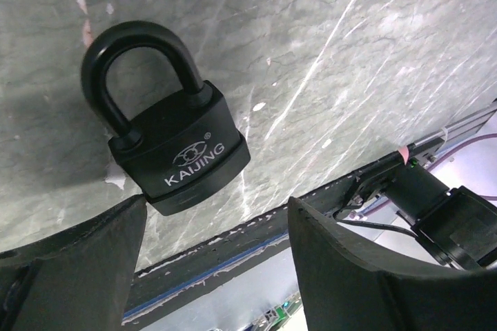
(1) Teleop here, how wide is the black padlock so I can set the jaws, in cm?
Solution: 4.7
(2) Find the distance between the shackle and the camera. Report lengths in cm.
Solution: 9.8
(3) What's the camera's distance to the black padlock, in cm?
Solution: 12.2
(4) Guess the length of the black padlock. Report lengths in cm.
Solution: 8.2
